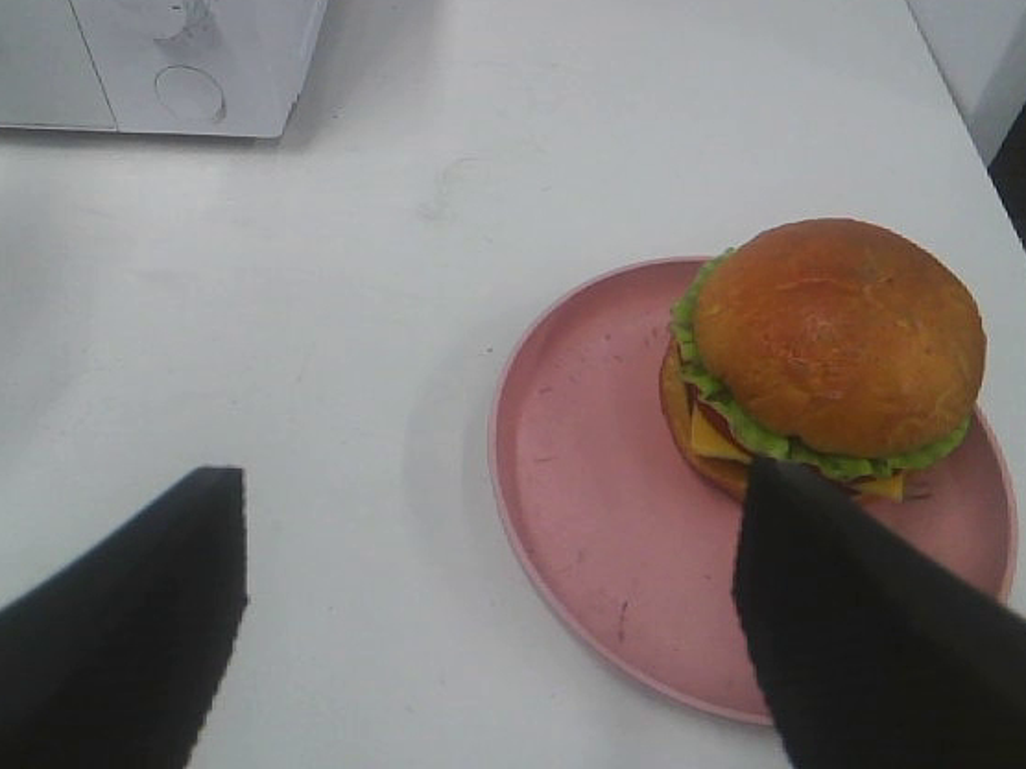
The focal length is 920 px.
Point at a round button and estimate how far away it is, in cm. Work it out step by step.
Position in the image: (187, 91)
Edges: (157, 94), (222, 94)
Apparent span = 222 - 157 = 65 px
True span ≈ 3.5 cm
Depth = focal length * true span / apparent span = 920 * 3.5 / 65 = 49.5 cm
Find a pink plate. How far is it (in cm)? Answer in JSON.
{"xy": [622, 537], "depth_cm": 37.3}
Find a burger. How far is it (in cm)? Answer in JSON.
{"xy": [827, 343], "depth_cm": 32.9}
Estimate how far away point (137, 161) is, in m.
0.534
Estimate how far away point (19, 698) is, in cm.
6.8
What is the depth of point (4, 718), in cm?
6.5
